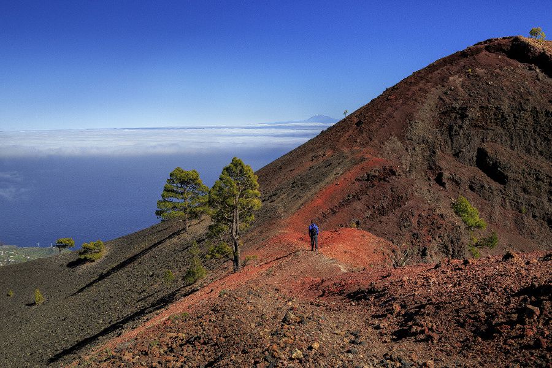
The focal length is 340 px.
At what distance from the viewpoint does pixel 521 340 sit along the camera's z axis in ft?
29.0

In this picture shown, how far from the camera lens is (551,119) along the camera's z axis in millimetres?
46312

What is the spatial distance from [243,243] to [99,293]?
21.6 meters

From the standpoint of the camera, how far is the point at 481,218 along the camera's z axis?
124 feet

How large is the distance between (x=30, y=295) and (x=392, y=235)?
50.0 metres

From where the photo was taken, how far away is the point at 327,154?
51688 millimetres

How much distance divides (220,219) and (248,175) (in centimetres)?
400

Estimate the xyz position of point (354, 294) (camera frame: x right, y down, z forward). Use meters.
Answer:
(3.37, 4.74, 14.61)

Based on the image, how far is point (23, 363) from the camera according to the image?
2894 centimetres

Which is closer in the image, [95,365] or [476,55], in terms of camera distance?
[95,365]

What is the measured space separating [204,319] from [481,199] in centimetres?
3797

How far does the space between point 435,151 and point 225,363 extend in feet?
141

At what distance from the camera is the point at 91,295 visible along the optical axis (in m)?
42.0

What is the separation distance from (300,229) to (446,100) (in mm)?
34270

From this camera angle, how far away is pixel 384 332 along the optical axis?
1115cm

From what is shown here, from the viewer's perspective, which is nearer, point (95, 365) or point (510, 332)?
point (510, 332)

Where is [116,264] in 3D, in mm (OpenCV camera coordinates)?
(-24975, 12607, 53375)

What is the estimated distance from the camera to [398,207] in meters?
34.4

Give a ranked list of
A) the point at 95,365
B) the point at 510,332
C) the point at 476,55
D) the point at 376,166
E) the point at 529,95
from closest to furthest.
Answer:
the point at 510,332 → the point at 95,365 → the point at 376,166 → the point at 529,95 → the point at 476,55

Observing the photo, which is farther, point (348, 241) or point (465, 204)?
point (465, 204)

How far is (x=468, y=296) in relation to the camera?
37.3 feet

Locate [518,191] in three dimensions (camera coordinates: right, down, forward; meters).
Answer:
(29.30, 0.93, 41.25)

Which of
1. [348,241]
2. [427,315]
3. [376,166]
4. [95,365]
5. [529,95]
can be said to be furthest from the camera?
[529,95]
